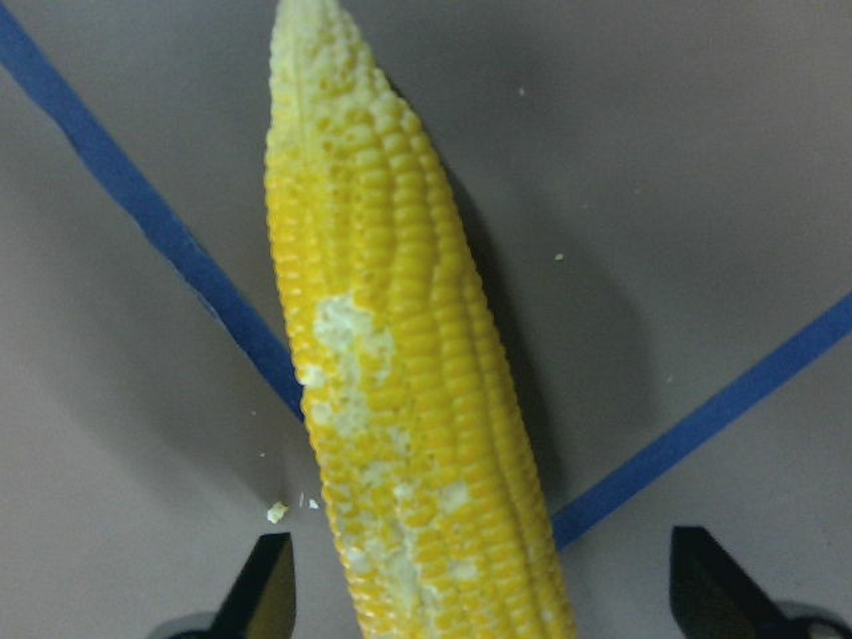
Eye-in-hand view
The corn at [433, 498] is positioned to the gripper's left.
